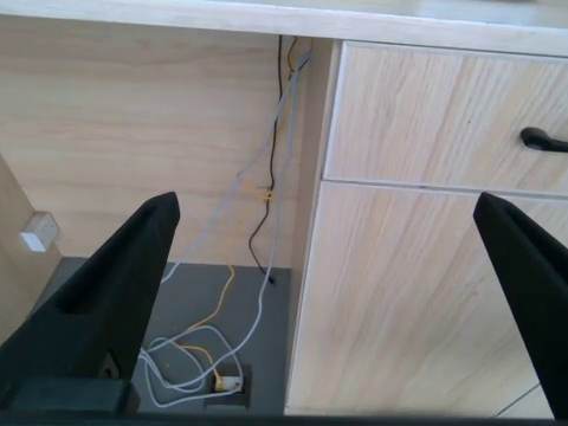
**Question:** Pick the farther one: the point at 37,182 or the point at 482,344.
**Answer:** the point at 37,182

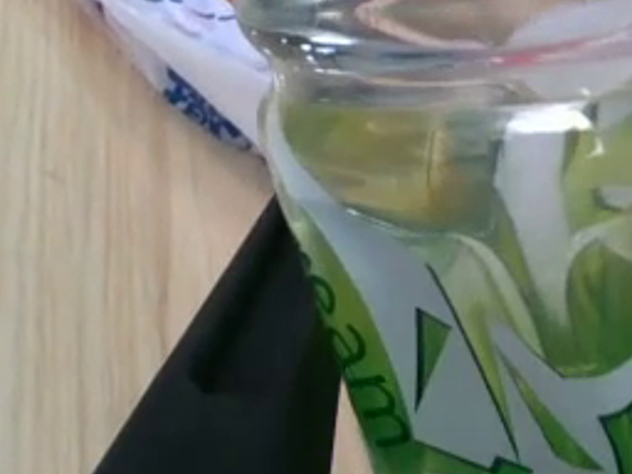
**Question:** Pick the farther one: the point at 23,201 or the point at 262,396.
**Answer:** the point at 23,201

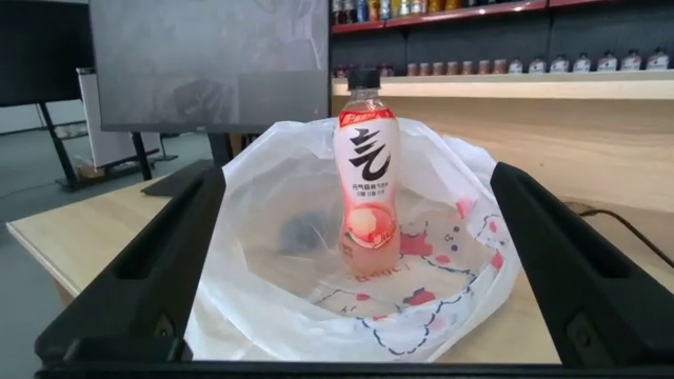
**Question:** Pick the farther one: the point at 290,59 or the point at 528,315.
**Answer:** the point at 290,59

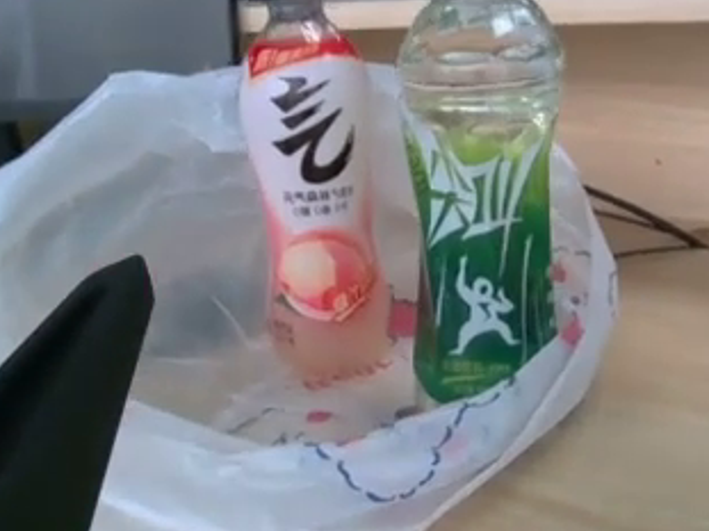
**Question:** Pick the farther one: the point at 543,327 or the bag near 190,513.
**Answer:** the point at 543,327

